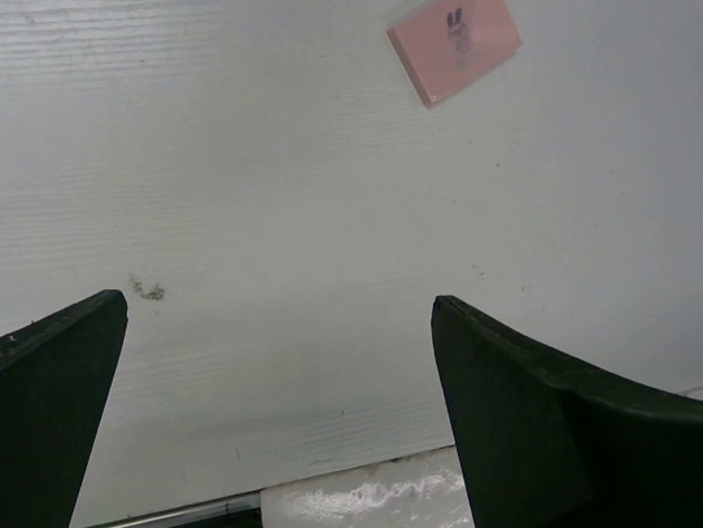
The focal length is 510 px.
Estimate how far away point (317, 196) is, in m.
0.31
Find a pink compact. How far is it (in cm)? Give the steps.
Position in the image: (462, 35)
Edge pixels: (434, 0), (479, 74)
Apparent size = sqrt((479 - 434)**2 + (74 - 0)**2) = 87 px
Actual size ~ 5.2 cm
Distance from the camera = focal length * actual size / apparent size = 510 * 5.2 / 87 = 30.5 cm
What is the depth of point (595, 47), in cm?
33.9
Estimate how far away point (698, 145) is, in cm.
37.0
